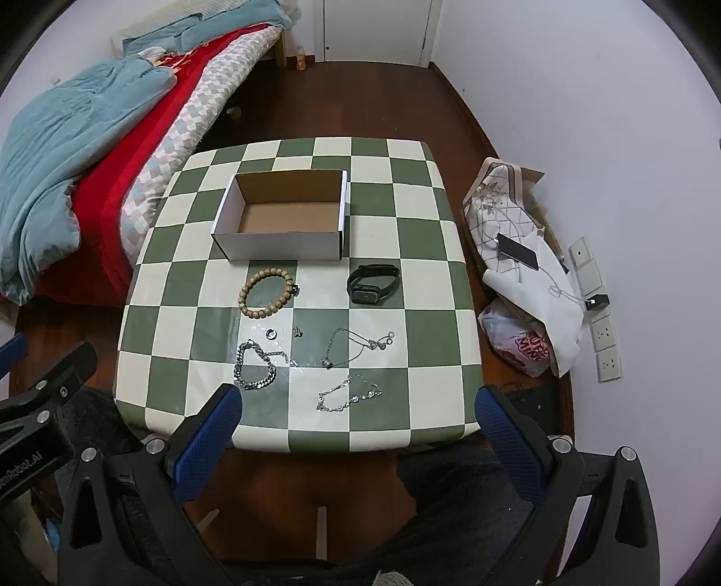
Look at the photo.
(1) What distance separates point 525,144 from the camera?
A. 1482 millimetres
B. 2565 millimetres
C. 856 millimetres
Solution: C
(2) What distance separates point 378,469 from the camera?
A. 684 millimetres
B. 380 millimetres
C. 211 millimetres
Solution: A
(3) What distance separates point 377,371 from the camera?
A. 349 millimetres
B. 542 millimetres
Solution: A
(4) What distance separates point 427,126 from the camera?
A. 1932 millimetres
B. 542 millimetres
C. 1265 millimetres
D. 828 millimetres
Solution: C
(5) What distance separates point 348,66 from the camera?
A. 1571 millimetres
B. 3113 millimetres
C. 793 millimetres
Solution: A
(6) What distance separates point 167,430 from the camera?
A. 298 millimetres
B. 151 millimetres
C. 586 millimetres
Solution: A
